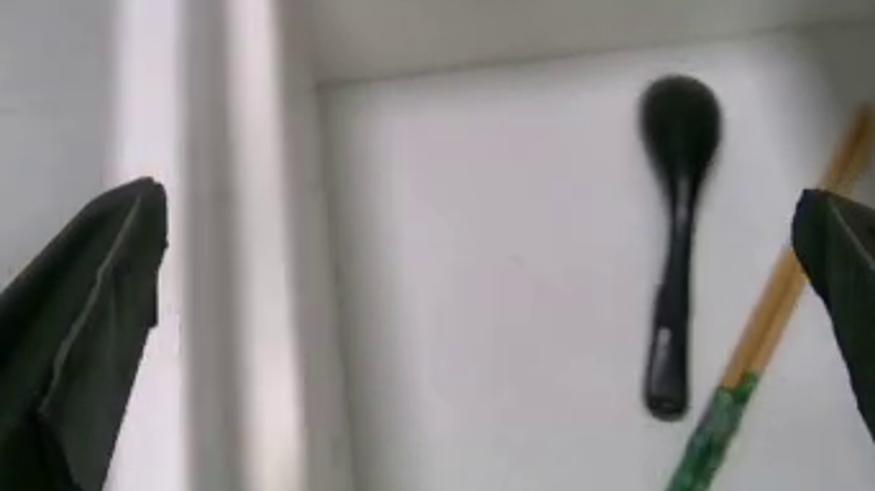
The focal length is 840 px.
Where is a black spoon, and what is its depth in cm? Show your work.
Pixel: (679, 103)
Endpoints: (680, 77), (680, 418)
Size in the image = 418 − 77 = 341 px
Physical size ≈ 15.6 cm
Depth = focal length × physical size / size in the image = 840 × 15.6 / 341 = 38.4 cm
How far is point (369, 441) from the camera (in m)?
0.354
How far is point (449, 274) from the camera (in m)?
0.383
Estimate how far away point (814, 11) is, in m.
0.401
